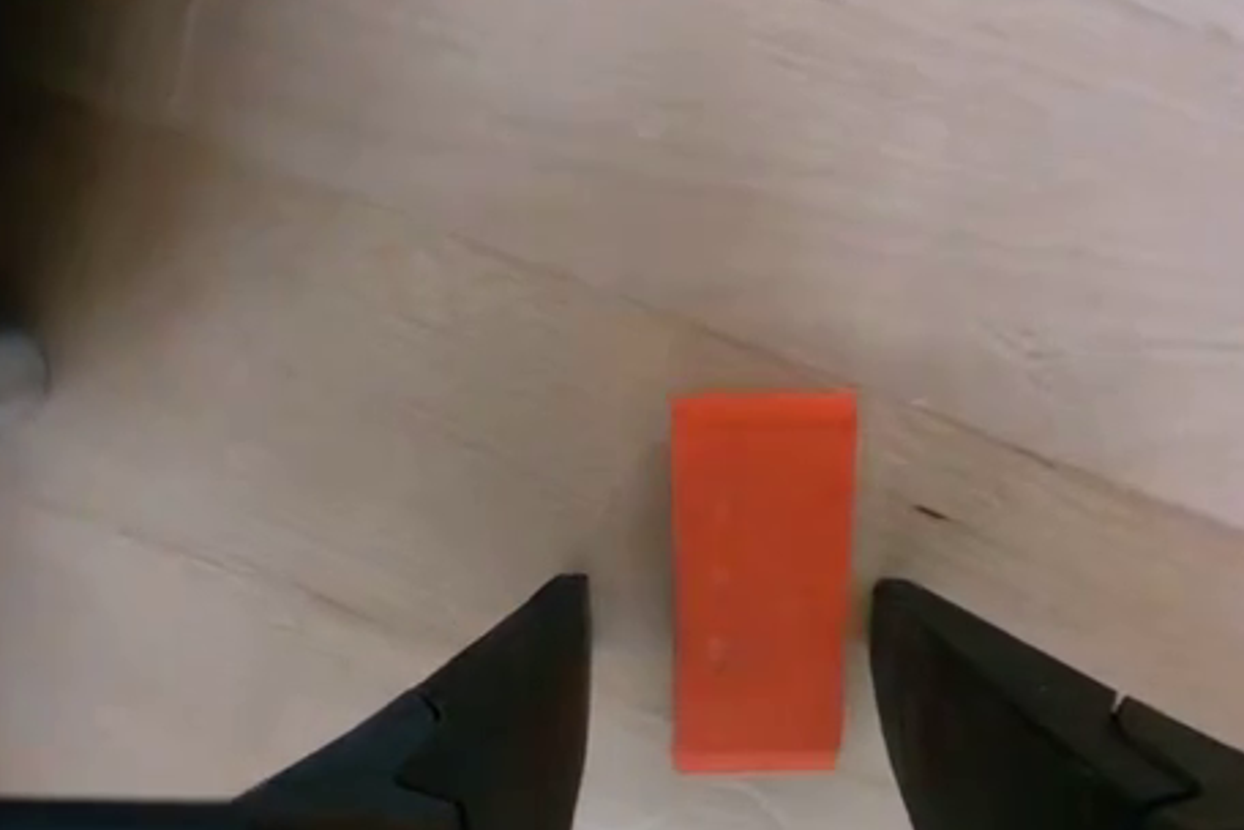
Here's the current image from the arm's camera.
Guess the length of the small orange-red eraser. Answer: Maybe 46 mm.
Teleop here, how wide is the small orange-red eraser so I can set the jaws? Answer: Roughly 20 mm.
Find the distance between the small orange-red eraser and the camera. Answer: I'd estimate 99 mm.
